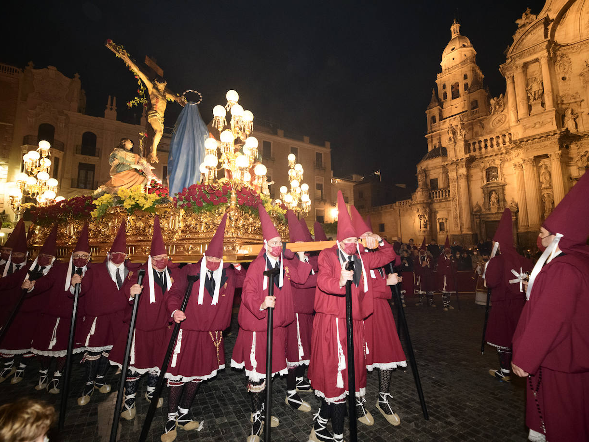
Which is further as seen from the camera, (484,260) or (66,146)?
(66,146)

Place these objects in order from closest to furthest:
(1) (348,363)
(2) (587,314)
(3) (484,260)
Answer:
(2) (587,314), (1) (348,363), (3) (484,260)

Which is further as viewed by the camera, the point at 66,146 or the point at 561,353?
the point at 66,146

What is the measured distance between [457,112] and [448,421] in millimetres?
41631

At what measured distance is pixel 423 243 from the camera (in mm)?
12344

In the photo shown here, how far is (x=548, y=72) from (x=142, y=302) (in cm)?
3153

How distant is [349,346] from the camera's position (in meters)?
3.01

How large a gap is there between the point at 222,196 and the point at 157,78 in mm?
5389

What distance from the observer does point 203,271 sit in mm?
3717

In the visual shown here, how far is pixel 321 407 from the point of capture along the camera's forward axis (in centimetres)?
329

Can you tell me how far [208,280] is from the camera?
12.3ft

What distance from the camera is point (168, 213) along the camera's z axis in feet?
20.1

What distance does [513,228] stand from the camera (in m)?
22.8

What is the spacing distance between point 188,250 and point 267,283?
2633mm

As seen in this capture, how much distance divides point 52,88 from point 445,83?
1783 inches

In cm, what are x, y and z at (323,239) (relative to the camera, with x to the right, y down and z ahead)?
(71, 45, 675)

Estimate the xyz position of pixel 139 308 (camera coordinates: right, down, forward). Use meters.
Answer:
(-2.23, 1.26, 3.96)

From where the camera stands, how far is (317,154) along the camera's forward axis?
35.2 metres

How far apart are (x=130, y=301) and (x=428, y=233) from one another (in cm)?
2999

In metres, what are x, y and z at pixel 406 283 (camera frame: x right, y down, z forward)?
(5.14, 2.86, 12.87)

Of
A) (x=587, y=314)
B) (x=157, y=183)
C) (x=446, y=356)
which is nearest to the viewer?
(x=587, y=314)

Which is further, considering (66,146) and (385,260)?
(66,146)

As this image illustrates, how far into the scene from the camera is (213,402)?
13.9 feet
